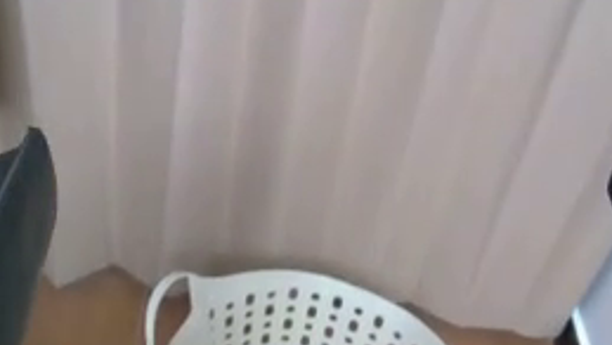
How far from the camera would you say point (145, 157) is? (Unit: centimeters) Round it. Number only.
130

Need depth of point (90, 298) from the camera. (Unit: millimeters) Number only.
1420

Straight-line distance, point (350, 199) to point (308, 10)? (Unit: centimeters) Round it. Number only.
36

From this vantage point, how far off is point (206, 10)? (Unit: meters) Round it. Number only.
1.12

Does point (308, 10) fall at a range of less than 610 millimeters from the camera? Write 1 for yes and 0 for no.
0

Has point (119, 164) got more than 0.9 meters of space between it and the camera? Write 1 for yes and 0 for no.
1

